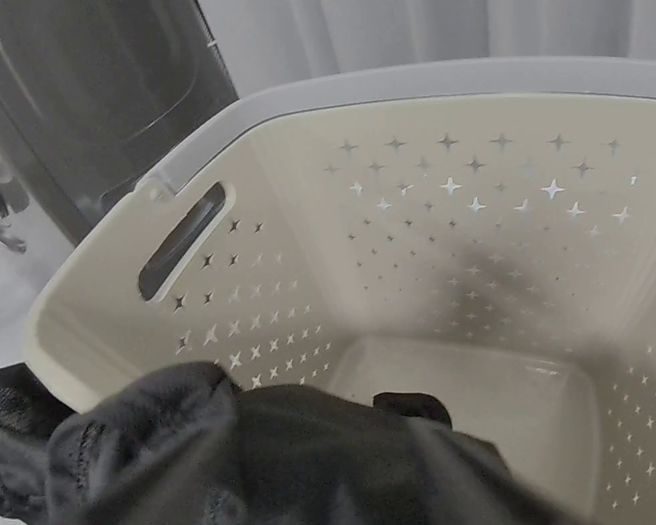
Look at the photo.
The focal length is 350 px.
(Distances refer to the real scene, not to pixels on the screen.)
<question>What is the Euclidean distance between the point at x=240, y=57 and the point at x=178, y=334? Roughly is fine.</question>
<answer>52 centimeters</answer>
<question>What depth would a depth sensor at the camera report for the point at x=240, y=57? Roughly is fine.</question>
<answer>54 centimeters</answer>
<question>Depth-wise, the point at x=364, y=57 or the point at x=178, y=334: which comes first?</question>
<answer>The point at x=178, y=334</answer>
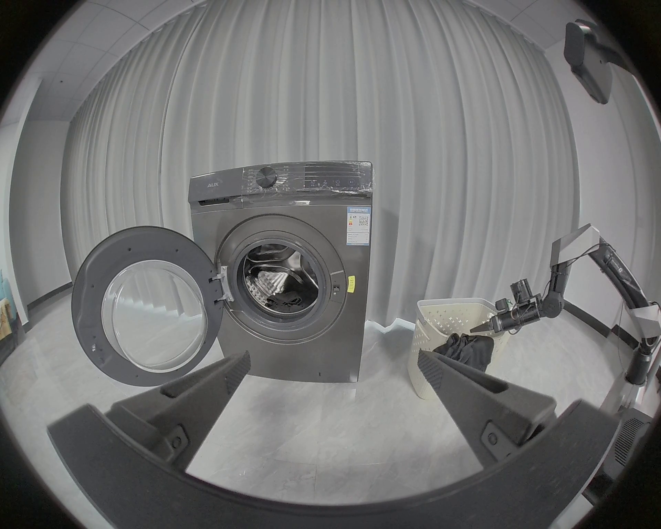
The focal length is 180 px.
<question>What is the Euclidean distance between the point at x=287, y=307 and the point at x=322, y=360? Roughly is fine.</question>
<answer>26 centimeters</answer>
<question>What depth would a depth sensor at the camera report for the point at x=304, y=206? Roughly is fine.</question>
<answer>49 centimeters</answer>
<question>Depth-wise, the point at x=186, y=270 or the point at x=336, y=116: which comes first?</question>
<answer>The point at x=186, y=270</answer>
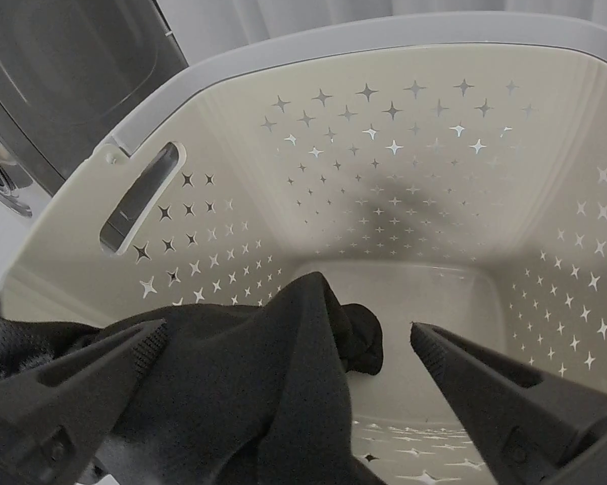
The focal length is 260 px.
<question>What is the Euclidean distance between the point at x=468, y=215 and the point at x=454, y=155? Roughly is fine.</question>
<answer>10 centimeters</answer>
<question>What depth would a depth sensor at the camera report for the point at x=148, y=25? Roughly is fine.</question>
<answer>34 centimeters</answer>
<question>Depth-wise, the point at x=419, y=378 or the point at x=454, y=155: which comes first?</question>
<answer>The point at x=454, y=155</answer>
